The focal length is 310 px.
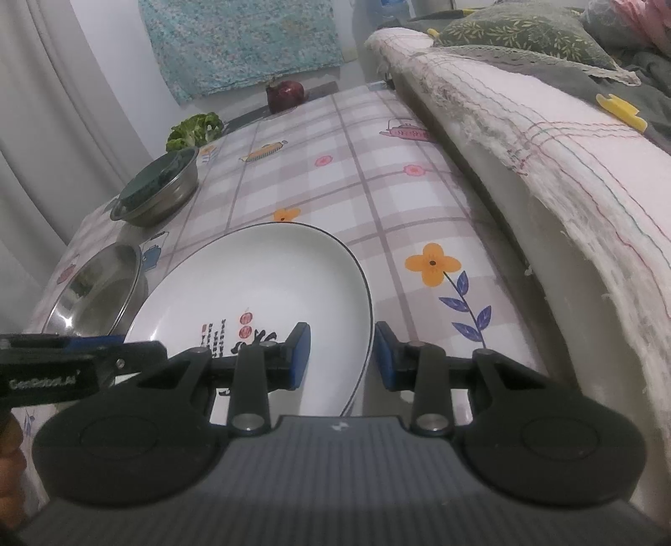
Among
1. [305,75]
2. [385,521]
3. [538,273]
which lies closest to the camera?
[385,521]

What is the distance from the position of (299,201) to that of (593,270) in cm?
25.2

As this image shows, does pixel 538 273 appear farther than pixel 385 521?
Yes

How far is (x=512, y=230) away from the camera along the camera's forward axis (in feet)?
0.644

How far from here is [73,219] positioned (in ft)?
3.872

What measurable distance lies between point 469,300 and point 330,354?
0.087 metres

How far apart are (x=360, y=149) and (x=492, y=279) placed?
21.5 centimetres

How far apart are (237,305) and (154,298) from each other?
65 millimetres

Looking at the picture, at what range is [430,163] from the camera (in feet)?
0.961

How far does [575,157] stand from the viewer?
0.460 ft

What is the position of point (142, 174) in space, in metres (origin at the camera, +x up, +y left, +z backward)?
(0.133, 0.318, -0.421)

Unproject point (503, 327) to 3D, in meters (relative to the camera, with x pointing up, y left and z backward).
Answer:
(-0.040, -0.093, -0.158)

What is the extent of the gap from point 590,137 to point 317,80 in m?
2.098

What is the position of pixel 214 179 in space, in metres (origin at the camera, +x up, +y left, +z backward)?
(0.114, 0.182, -0.421)

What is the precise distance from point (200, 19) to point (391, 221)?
7.238ft

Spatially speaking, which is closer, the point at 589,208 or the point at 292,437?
the point at 292,437

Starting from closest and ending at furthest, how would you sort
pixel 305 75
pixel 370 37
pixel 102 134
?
pixel 370 37
pixel 102 134
pixel 305 75

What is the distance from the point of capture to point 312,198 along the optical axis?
29.3 cm

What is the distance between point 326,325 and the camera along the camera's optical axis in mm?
162

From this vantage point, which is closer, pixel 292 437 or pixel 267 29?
pixel 292 437

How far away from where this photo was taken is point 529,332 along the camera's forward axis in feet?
0.504

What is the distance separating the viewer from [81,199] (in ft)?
4.103

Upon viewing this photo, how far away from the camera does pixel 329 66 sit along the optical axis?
5.965ft
